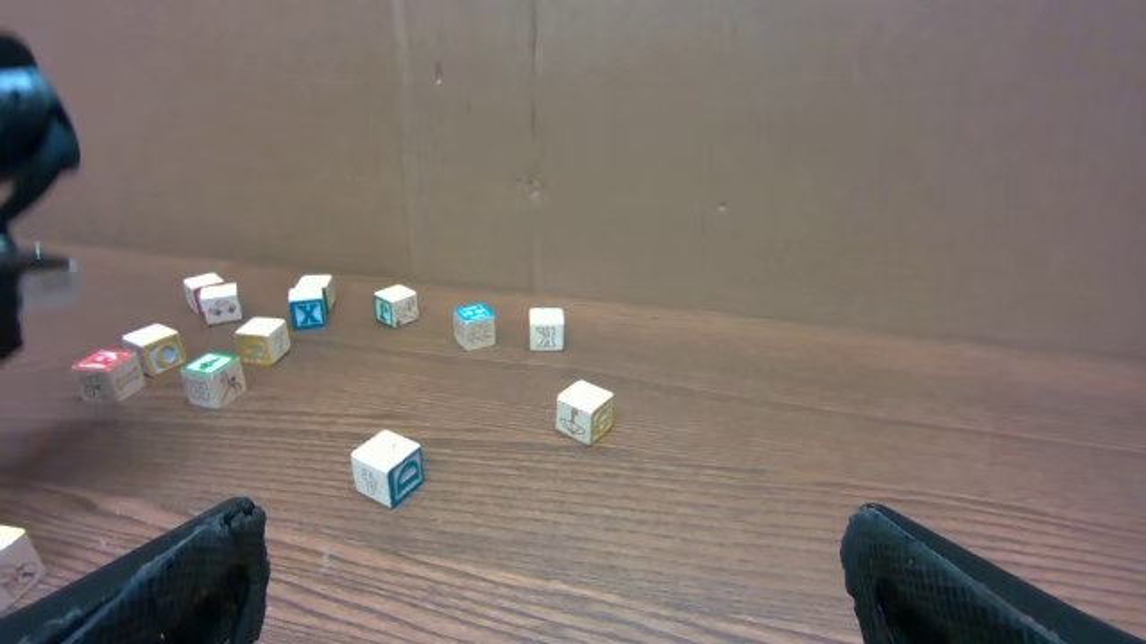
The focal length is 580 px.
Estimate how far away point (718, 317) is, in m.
0.607
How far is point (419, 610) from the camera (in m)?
0.286
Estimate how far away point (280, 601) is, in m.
0.288
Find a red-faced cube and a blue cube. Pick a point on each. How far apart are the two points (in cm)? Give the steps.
Red-faced cube: at (104, 372), depth ≈ 42.7 cm
Blue cube: at (308, 312), depth ≈ 55.4 cm
Difference in the image plane ≈ 10.7 cm
Depth difference = 55.4 - 42.7 = 12.7 cm
Straight-line distance = √(difference in the image plane² + depth difference²) = √(10.7² + 12.7²) = 16.6 cm
